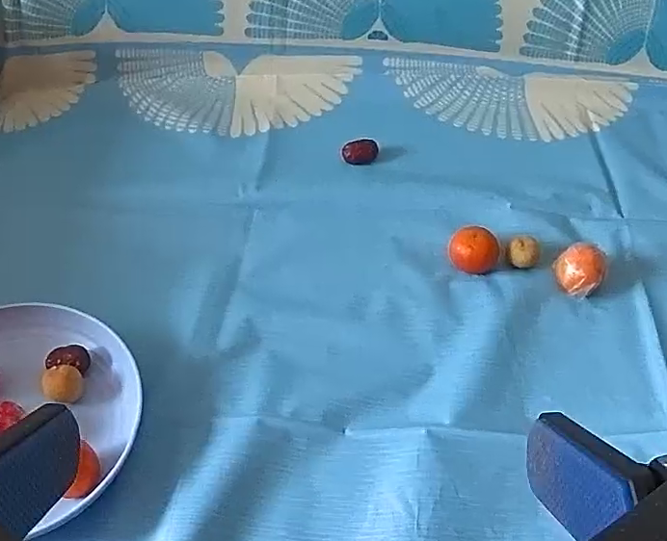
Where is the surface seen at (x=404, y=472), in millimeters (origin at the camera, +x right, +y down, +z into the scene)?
(43, 121, 420)

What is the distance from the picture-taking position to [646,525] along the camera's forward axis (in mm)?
77

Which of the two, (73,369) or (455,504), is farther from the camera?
(73,369)

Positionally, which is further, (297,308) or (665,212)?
(665,212)

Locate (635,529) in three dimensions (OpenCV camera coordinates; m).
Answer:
(0.036, 0.031, 0.076)

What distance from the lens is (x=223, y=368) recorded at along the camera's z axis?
487 millimetres

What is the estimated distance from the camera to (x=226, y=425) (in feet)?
1.470

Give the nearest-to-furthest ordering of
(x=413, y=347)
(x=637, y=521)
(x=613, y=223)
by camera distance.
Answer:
(x=637, y=521), (x=413, y=347), (x=613, y=223)

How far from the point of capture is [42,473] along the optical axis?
4.36 inches

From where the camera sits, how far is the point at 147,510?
1.329ft

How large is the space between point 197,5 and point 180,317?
392mm

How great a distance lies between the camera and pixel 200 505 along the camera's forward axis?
40.1cm

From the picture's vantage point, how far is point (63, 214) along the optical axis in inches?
24.03

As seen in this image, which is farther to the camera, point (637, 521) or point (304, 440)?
point (304, 440)

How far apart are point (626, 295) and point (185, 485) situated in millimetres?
346

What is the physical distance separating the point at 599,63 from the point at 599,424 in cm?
46.6

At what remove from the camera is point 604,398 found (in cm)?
45.3

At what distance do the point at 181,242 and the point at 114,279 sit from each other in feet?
0.212

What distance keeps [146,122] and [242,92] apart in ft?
0.346

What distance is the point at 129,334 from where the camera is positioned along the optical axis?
0.510m

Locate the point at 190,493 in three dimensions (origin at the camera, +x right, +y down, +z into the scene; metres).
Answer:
(-0.084, 0.132, 0.408)

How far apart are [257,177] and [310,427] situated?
0.268m

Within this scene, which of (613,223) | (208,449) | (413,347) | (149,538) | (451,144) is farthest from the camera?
(451,144)
